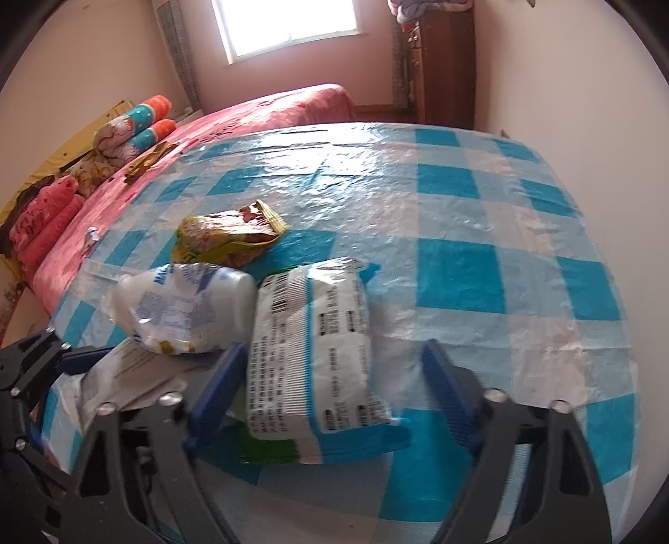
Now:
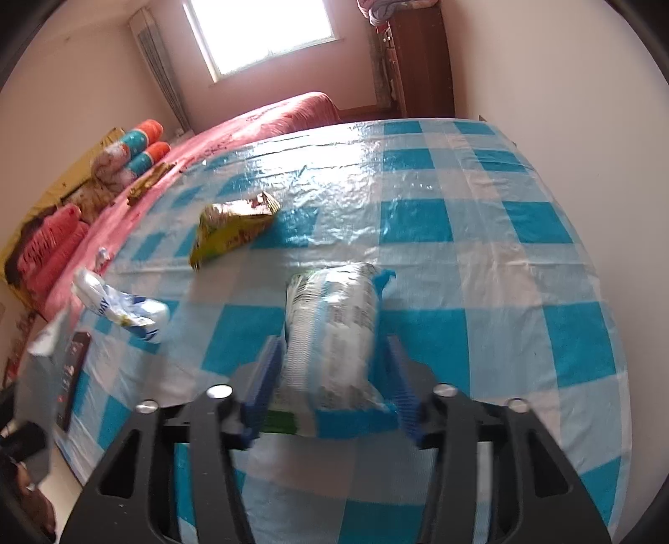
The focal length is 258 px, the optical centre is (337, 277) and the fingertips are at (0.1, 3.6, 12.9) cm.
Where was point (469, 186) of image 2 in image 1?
[521, 231]
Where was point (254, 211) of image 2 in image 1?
[249, 229]
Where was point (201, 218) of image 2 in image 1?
[178, 233]
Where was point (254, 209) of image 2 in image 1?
[247, 224]
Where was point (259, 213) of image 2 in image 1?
[256, 232]
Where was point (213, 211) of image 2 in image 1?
[194, 226]
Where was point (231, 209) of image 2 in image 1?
[218, 223]
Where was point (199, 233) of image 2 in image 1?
[175, 253]
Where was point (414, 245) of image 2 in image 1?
[462, 315]
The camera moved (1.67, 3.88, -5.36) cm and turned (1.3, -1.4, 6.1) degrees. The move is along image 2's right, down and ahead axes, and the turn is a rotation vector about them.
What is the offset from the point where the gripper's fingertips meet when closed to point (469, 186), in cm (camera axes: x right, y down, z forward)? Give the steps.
In image 1: (521, 231)
Lens distortion: too large to triangulate
Depth: about 21.1 cm
Right of the camera: about 12.6 cm
Down from the camera: about -8.6 cm
From the fingertips = (right, down, depth) - fingertips = (12.6, -8.6, 21.1) - (0.1, 3.6, 12.9) = (12.5, -12.2, 8.2) cm
If I closed now, would that point be between the fingertips? no
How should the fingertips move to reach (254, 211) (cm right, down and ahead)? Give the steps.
In image 1: (249, 229)
Lens distortion: too large to triangulate
Depth: about 21.5 cm
Right of the camera: about -7.3 cm
Down from the camera: about -5.8 cm
From the fingertips = (right, down, depth) - fingertips = (-7.3, -5.8, 21.5) - (0.1, 3.6, 12.9) = (-7.4, -9.4, 8.6) cm
If I closed now, would that point be between the fingertips? no
